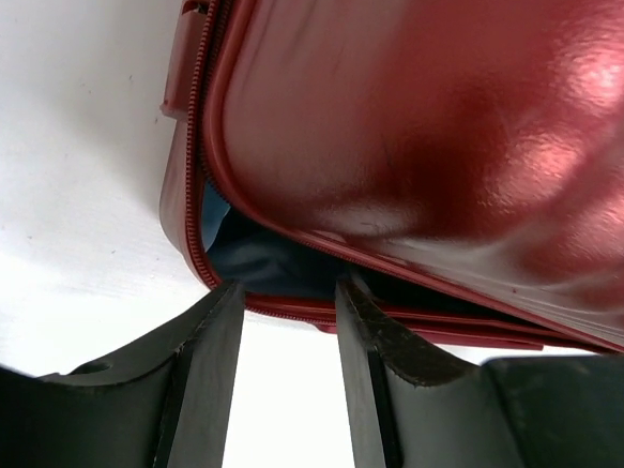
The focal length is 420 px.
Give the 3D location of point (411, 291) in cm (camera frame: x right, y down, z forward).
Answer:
(5.7, 3.3, 23.8)

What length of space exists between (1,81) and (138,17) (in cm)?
8.0

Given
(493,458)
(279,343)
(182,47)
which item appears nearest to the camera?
(493,458)

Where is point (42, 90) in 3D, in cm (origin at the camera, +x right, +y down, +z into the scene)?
(-14.4, -7.7, 22.0)

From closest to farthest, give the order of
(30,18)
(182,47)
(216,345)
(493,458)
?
(493,458) → (216,345) → (182,47) → (30,18)

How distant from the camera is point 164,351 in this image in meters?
0.083

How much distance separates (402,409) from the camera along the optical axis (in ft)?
0.157

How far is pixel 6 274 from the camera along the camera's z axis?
22.5 cm

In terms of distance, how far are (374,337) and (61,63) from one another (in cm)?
22.9

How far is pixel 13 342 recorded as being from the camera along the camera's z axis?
23.1 centimetres

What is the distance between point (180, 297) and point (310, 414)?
0.155 meters

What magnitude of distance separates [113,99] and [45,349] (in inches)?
5.95

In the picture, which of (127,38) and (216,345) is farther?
(127,38)

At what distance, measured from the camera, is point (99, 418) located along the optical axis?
0.049 m

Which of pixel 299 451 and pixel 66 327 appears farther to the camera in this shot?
pixel 299 451

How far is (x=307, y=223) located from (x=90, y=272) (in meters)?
0.172

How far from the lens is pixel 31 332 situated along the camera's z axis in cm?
23.4

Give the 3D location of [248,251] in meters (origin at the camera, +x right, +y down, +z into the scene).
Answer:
(-0.032, 0.009, 0.212)

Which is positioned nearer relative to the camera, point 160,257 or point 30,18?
point 30,18

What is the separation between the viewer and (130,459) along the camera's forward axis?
2.35 inches

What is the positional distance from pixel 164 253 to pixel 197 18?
147 millimetres

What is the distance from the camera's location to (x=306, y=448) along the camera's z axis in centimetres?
34.8

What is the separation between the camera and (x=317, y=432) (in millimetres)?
352
